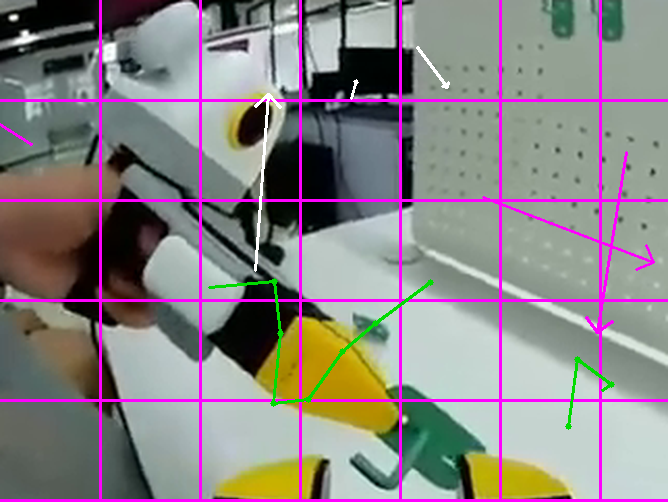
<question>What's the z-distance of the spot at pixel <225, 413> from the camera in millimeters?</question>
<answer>Roughly 339 millimetres.</answer>
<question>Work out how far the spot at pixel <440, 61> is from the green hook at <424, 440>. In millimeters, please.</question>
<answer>Roughly 469 millimetres.</answer>
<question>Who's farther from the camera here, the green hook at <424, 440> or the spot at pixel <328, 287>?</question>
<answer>The spot at pixel <328, 287>.</answer>
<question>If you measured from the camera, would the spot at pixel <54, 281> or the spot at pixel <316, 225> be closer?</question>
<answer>The spot at pixel <54, 281>.</answer>
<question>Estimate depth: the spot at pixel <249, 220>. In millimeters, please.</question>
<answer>Roughly 1016 millimetres.</answer>
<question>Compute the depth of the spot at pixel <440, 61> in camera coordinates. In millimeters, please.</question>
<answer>Roughly 486 millimetres.</answer>
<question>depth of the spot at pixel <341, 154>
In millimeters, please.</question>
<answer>Roughly 2631 millimetres.</answer>
